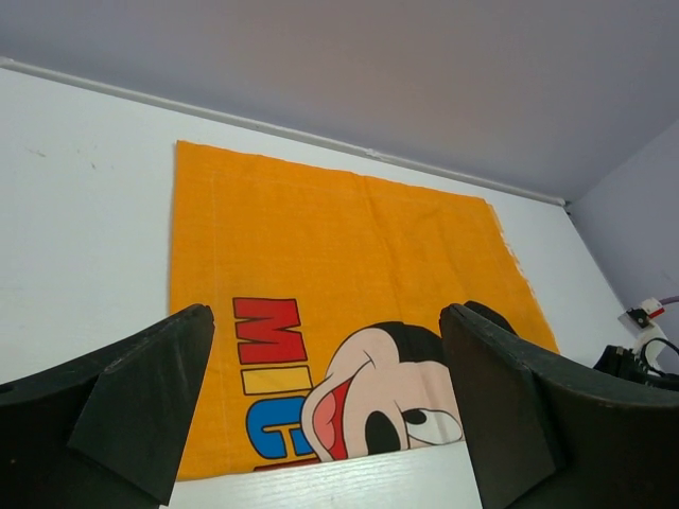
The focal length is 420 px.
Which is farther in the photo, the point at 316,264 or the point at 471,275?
the point at 471,275

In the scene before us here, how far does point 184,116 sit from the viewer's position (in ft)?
1.919

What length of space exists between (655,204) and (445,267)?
52.9cm

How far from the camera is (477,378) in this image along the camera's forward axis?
10.9cm

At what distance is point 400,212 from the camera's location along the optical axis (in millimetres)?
660

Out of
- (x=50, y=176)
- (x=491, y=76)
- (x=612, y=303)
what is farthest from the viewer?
(x=612, y=303)

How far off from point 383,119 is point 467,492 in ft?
1.827

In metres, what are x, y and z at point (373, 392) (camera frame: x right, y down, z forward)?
(0.035, 0.147, 0.460)

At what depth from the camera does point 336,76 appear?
623 millimetres

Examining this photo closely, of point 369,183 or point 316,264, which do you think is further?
point 369,183

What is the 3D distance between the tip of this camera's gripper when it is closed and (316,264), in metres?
0.379

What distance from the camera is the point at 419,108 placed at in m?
0.694

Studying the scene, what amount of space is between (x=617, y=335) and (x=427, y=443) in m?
0.500

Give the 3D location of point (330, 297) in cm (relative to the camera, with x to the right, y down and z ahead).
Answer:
(-1.5, 4.5, 50.8)

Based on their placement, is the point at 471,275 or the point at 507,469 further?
the point at 471,275

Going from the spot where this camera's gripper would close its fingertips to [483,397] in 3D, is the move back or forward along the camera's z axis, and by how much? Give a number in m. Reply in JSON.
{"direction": "back", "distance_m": 0.044}

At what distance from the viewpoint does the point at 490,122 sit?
0.742 meters

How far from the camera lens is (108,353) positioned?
9.5cm

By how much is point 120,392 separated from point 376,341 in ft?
1.403

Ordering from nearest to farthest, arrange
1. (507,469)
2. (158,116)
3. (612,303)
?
(507,469) → (158,116) → (612,303)

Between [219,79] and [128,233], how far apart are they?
0.932 ft

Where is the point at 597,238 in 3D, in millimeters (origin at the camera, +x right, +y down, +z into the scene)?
(575, -51, 927)

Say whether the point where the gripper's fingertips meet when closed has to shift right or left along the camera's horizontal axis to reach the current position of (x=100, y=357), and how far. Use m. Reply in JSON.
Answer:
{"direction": "left", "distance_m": 0.048}

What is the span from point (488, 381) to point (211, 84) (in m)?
0.620

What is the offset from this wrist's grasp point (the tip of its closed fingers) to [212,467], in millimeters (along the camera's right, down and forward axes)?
(-105, 160, 202)

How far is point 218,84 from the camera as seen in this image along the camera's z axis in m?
0.604

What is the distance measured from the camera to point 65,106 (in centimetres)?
50.7
